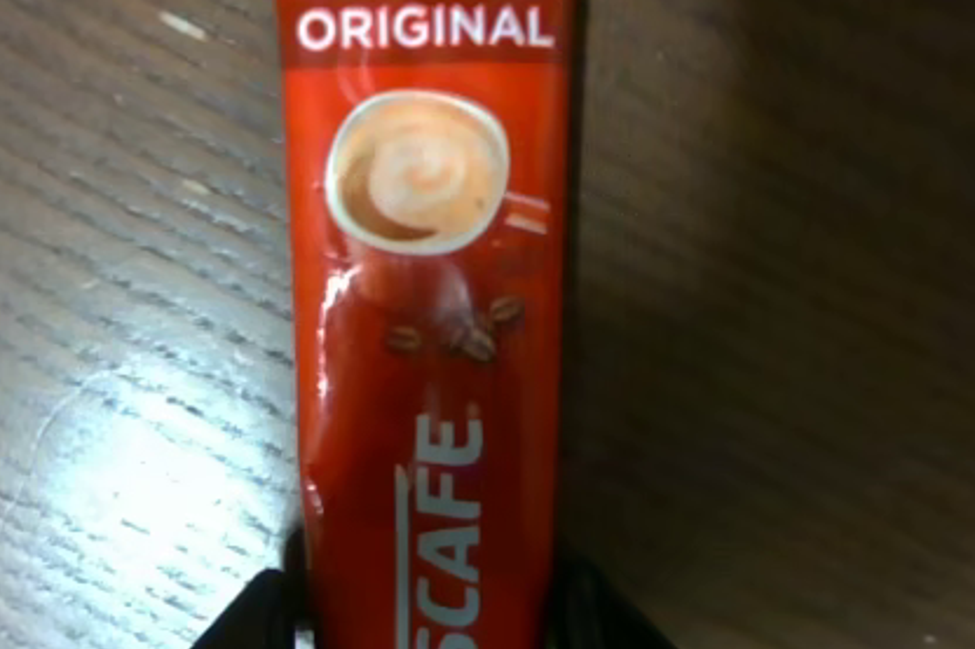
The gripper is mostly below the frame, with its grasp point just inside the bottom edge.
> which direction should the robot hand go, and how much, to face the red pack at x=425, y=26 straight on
Right by 0.2cm, up by 6.9cm
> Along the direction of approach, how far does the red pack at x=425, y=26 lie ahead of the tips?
1.0cm
